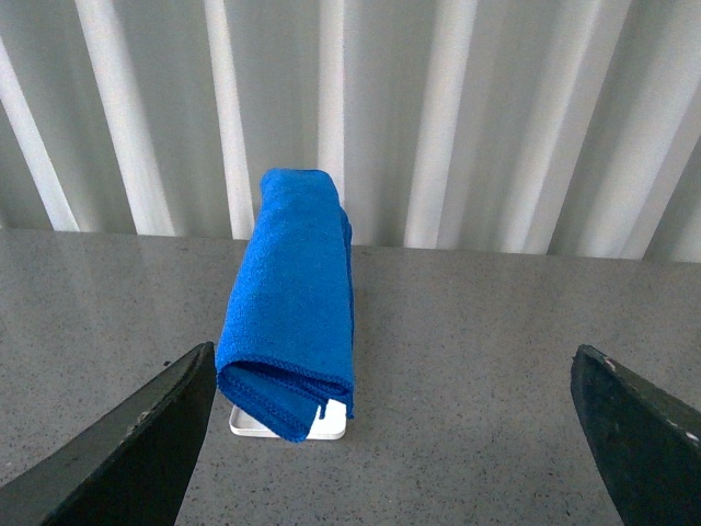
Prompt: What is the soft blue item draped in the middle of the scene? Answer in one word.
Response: Towel

Prompt: Does the point at (575,148) fall at a range of less than 97cm from the camera? Return JSON.
Response: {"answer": true}

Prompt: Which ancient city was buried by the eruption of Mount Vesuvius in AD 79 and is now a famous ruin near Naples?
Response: The city was Pompeii.

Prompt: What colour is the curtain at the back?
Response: The curtain is a pale grey or off-white.

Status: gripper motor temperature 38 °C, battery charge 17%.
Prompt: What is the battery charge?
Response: The battery charge is 17%.

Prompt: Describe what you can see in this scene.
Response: A blue cloth is draped over something on a speckled grey surface, with the edge of a white object showing underneath. A pale curtain hangs behind it, and two dark gripper fingers reach in from the left and right.

